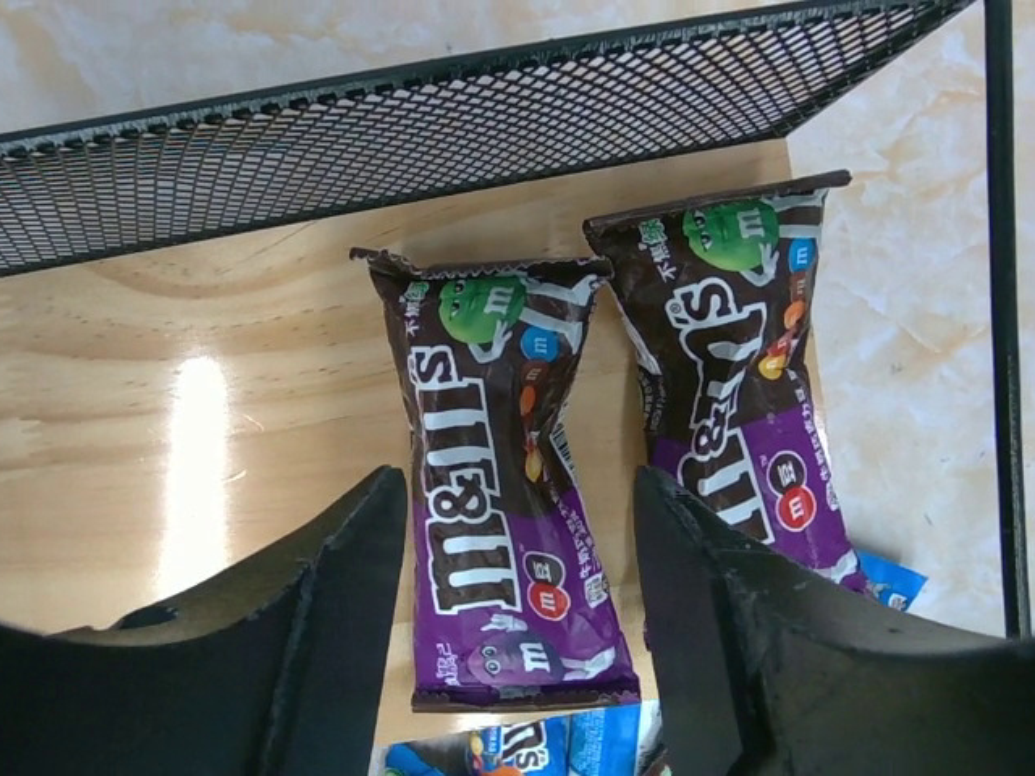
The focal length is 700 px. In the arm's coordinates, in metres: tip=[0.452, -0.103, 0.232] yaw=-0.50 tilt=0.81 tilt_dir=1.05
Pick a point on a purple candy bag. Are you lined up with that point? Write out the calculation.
Purple candy bag: pixel (494, 398)
Going straight down, the gripper lands at: (517, 466)
Offset right in the image ≈ -0.006 m
Offset up in the image ≈ 0.016 m
Image right, in the arm's axes = (cos(yaw), sin(yaw)) = (cos(-0.50), sin(-0.50)) = (0.878, -0.479)
Image up, in the arm's axes = (-sin(yaw), cos(yaw)) = (0.479, 0.878)
Move = offset right * image right + offset up * image up = -0.006 * (0.878, -0.479) + 0.016 * (0.479, 0.878) = (0.002, 0.017) m
New position = tip + move = (0.452, -0.103) + (0.002, 0.017) = (0.454, -0.086) m
Length of the move = sqrt(0.002^2 + 0.017^2) = 0.017 m
Lined up (within 0.02 m)? 0.017 < 0.02, so yes
